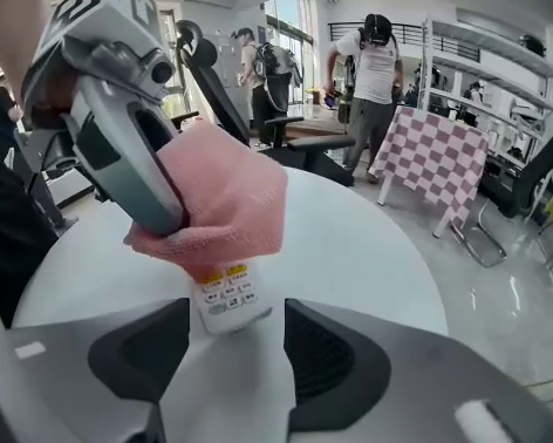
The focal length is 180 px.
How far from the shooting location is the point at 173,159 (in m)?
0.10

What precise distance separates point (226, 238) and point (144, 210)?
55 millimetres

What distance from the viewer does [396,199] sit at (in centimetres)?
142.7

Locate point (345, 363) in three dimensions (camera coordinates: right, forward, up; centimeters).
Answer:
(2.1, 4.2, -3.9)

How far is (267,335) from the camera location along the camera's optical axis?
109 mm

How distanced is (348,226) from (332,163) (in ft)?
2.29

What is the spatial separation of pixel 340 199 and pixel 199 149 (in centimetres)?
19.6

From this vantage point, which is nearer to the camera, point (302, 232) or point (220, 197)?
point (220, 197)

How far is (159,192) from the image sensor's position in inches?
3.51

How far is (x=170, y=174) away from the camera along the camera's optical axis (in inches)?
3.86

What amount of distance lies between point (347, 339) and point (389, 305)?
0.12 metres

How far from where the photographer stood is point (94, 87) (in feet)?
0.18

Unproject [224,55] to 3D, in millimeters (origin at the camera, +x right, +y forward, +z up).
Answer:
(-737, 2163, 2793)

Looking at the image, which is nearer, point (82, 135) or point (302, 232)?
point (82, 135)

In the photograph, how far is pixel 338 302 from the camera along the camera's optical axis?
130 millimetres

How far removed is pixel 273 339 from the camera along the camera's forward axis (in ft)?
0.35

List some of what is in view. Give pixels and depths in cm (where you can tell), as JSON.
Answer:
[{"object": "white remote control", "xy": [231, 294]}, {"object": "pink cloth", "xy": [218, 200], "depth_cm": 9.9}]

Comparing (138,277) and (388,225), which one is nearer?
(138,277)
